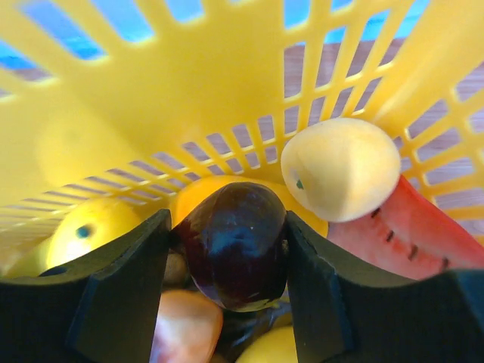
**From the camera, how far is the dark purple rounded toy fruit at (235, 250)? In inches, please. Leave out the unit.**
4.3

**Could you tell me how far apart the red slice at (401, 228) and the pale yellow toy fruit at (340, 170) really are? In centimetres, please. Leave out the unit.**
5.0

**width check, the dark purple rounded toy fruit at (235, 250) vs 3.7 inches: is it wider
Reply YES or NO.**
NO.

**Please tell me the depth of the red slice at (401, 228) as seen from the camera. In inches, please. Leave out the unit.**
6.3

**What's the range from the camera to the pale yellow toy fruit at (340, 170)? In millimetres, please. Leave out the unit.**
148

